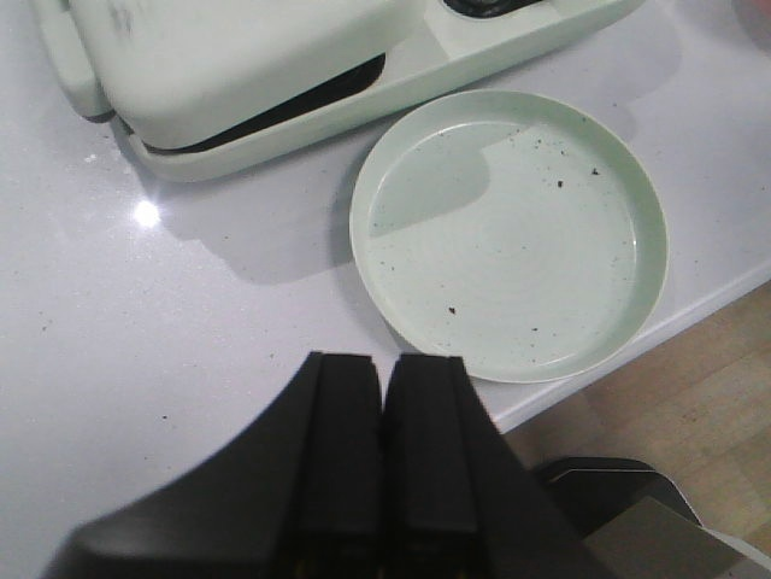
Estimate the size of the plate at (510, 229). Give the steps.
Real size ≈ 18.8 cm
Edges: (351, 236), (666, 236)
Apparent size = 666 − 351 = 315 px
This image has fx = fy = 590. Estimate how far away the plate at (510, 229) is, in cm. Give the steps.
Distance from the camera = focal length × real size ÷ apparent size = 590 × 18.8 ÷ 315 = 35.2 cm
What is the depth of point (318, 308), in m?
0.35
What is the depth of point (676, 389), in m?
1.12
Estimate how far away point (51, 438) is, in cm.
31.6
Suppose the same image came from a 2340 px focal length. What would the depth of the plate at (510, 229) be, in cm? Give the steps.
Distance from the camera = focal length × real size ÷ apparent size = 2340 × 18.8 ÷ 315 = 139.7 cm
